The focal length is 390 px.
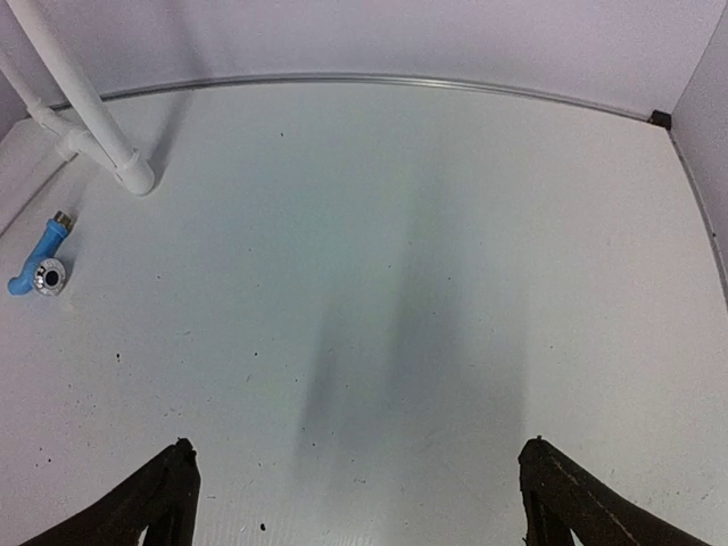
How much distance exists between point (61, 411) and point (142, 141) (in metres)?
0.329

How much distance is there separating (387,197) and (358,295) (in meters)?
0.098

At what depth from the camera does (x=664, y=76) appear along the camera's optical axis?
35.6 centimetres

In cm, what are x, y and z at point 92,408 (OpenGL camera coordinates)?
(-22.4, -11.5, -26.8)

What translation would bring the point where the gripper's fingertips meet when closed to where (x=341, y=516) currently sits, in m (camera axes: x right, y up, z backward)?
(-0.012, -0.108, -0.130)

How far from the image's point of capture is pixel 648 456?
0.701ft

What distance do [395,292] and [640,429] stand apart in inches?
8.78

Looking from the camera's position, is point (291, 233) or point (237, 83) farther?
point (237, 83)

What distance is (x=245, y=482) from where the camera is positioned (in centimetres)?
23.8

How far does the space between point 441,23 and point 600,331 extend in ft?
1.225

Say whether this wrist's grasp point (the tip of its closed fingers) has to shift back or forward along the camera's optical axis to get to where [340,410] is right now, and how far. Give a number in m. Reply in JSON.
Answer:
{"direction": "forward", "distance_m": 0.165}

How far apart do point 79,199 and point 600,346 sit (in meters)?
0.562

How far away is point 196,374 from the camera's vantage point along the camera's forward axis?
0.915 feet

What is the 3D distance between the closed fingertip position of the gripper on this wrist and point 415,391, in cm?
17.4

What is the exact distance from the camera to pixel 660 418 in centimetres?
22.6

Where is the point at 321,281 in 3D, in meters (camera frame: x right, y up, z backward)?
(-0.027, -0.006, -0.309)

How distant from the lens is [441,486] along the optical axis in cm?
22.8

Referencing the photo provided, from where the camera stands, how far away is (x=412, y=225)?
32.6 centimetres

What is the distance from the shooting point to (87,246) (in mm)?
353

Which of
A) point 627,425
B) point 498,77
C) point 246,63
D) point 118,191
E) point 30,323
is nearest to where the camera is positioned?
point 627,425

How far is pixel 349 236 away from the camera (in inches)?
12.86

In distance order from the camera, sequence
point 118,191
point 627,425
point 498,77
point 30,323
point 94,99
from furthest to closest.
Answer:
point 498,77 > point 118,191 > point 30,323 > point 94,99 > point 627,425

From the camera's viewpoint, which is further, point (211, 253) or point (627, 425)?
point (211, 253)

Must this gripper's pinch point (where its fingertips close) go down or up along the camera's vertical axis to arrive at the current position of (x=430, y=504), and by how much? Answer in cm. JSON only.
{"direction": "down", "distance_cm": 9.9}

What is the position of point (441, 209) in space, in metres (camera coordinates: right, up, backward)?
(0.075, 0.055, -0.333)

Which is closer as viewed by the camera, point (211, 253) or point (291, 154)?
point (211, 253)

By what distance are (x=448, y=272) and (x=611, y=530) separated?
25.5 centimetres
